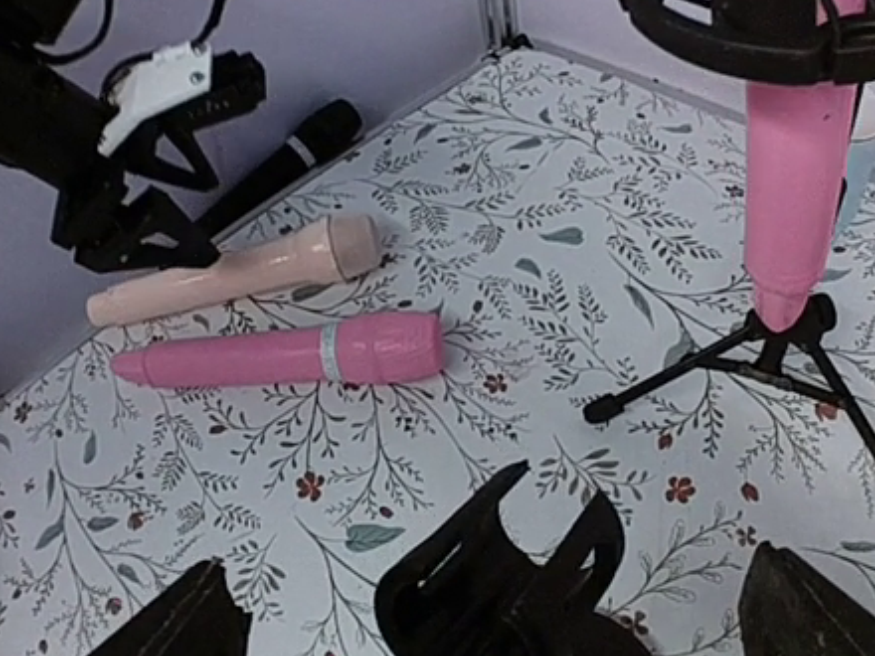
Input: Which way and how far, on each of its three axes, should the hand travel to reach the clip stand near (x=514, y=649), in cm? No need to be exact.
Output: right by 0, down by 3 and forward by 1
Input: I want to know the distance between the gripper fingertips and the tripod near (x=820, y=327). Answer in cm. No need to be exact.
Output: 29
Input: Is the gripper currently to the right of the pink microphone near (x=382, y=346), so that it must move left? (yes/no)
Output: Yes.
Input: In the direction the gripper is pointing, how far off is the pink microphone near (x=382, y=346), in cm? No need to be exact.
Output: 27
